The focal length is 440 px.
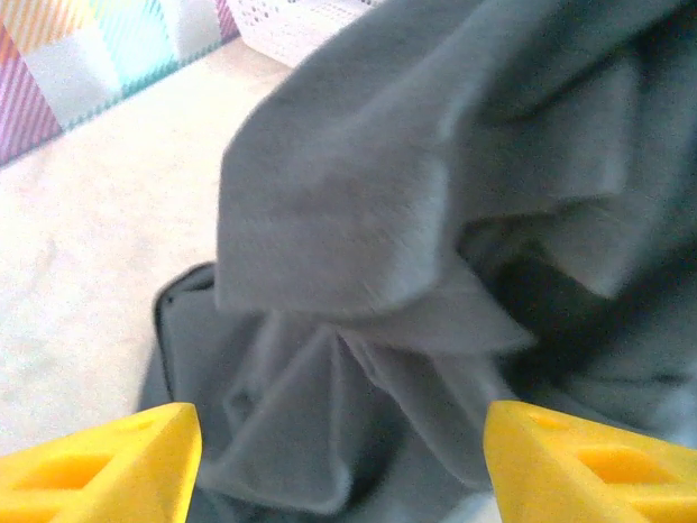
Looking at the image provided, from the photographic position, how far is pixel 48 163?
0.451 meters

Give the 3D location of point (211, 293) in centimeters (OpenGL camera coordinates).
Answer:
(-9.7, -2.3, -31.1)

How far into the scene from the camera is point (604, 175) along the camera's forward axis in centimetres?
8.5

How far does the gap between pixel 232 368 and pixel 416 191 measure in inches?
9.48

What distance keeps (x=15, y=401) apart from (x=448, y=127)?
14.72 inches

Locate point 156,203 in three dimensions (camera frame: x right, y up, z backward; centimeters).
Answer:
(-19.1, 5.8, -43.3)

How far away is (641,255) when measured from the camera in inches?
3.60

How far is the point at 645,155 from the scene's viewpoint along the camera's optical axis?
8.4cm

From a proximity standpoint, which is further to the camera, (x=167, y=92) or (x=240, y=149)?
(x=167, y=92)

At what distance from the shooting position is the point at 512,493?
0.268 ft

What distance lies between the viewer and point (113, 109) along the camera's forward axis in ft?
1.669

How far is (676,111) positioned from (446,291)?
0.054 meters

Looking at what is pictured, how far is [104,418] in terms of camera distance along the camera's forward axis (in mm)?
314

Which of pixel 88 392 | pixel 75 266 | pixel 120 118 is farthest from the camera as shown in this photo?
pixel 120 118

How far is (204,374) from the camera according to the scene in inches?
11.35

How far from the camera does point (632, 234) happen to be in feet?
0.292

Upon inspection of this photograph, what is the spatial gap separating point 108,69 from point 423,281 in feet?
1.846

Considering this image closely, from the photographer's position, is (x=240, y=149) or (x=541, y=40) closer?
(x=541, y=40)

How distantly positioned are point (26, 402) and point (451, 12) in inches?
14.78

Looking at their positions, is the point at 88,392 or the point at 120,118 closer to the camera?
the point at 88,392

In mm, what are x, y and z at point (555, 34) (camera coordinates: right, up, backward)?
(38, 41, -80)

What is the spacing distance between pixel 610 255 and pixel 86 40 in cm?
56.6

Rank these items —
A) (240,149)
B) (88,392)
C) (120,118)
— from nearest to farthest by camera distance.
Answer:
(240,149) < (88,392) < (120,118)
